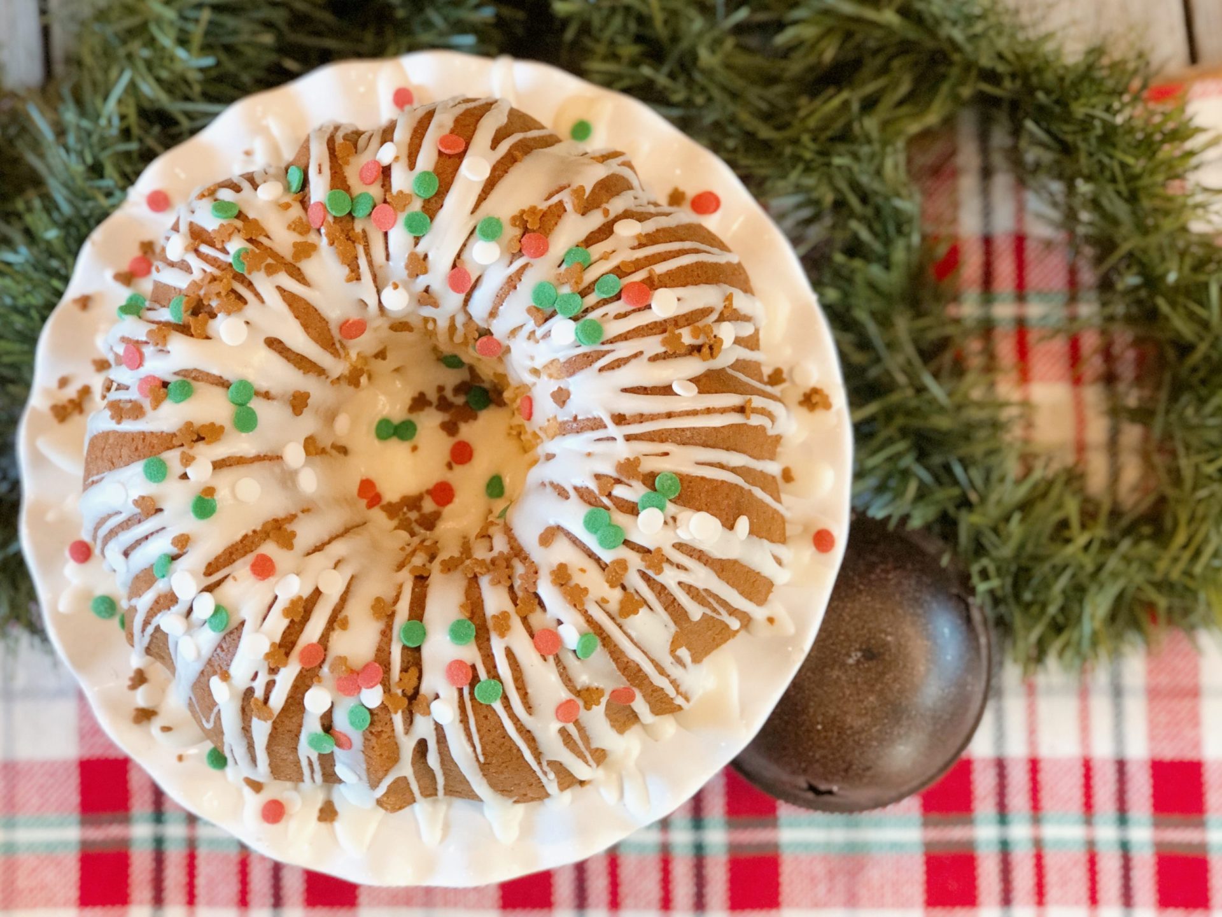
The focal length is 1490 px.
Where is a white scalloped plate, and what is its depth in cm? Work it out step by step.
Position in the image: (733, 663)
Opposite edges: (232, 107), (641, 822)
Size in pixels = √((641 − 232)² + (822 − 107)²) = 824 px
Actual size ≈ 29.8 cm
Depth = focal length × actual size / size in pixels = 1490 × 29.8 / 824 = 53.9 cm
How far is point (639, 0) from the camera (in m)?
0.582
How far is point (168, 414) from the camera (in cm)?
48.4
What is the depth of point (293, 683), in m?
0.482
